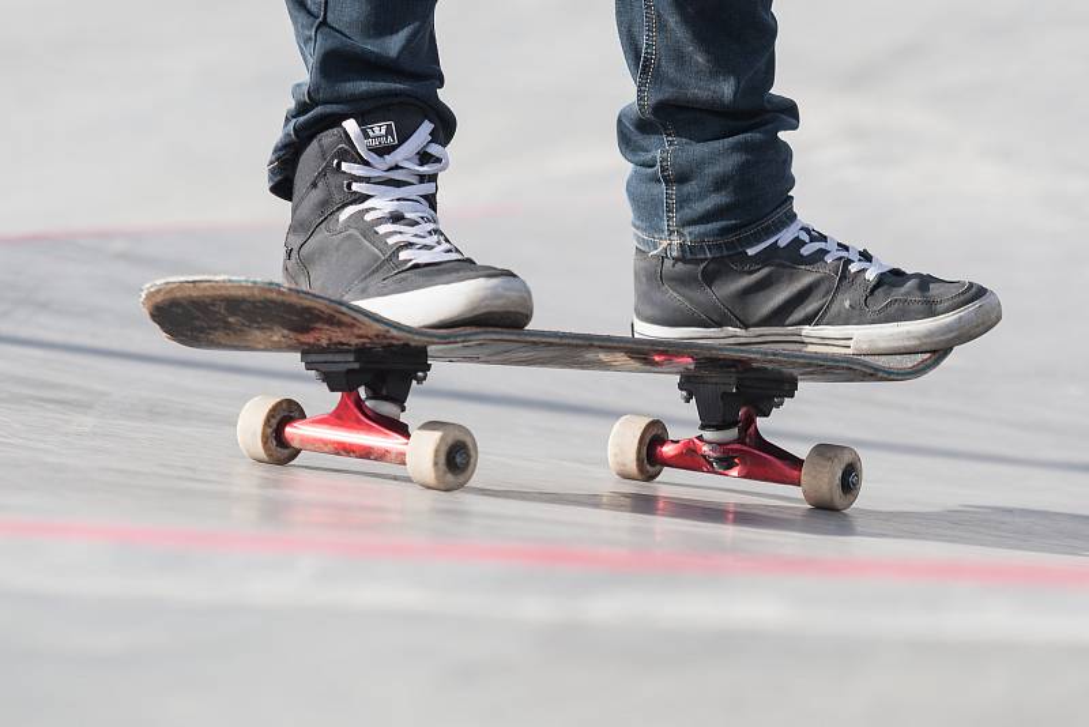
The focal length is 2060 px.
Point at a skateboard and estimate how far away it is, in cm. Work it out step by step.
Location: (452, 447)
Endpoints: (164, 332), (937, 365)
Apparent size = √((937 − 164)² + (365 − 332)²) = 774 px
True size ≈ 58.4 cm
Depth = focal length × true size / apparent size = 2060 × 58.4 / 774 = 155.4 cm
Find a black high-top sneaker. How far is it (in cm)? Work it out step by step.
Location: (807, 300)
Endpoints: (636, 289), (1001, 311)
Apparent size = √((1001 − 636)² + (311 − 289)²) = 366 px
True size ≈ 29.4 cm
Depth = focal length × true size / apparent size = 2060 × 29.4 / 366 = 165.5 cm
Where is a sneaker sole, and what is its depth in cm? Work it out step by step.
Location: (850, 334)
Endpoints: (635, 334), (999, 320)
Apparent size = √((999 − 635)² + (334 − 320)²) = 364 px
True size ≈ 28.9 cm
Depth = focal length × true size / apparent size = 2060 × 28.9 / 364 = 163.6 cm
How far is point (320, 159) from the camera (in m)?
1.57
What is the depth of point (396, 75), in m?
1.56
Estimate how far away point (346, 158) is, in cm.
156.1
